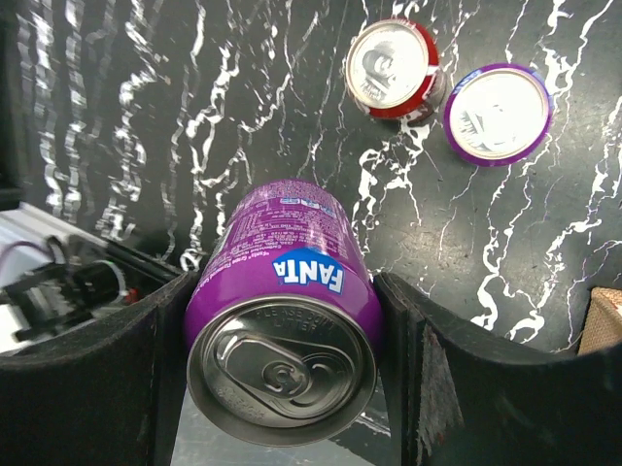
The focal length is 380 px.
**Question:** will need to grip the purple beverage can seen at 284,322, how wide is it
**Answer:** 5.8 centimetres or so.

